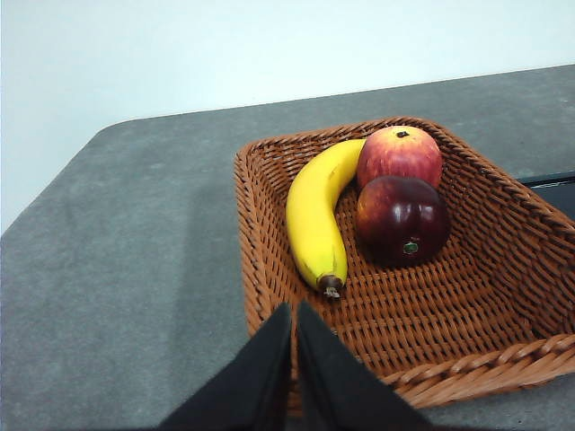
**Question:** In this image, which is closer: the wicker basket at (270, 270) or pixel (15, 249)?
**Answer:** Looks like the wicker basket at (270, 270).

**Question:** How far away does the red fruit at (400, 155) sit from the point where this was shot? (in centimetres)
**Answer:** Depth: 31.5 cm.

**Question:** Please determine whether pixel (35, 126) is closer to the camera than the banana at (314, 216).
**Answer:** No.

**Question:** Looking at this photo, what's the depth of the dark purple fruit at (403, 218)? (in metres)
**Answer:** Approximately 0.270 m.

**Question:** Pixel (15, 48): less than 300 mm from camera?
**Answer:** No.

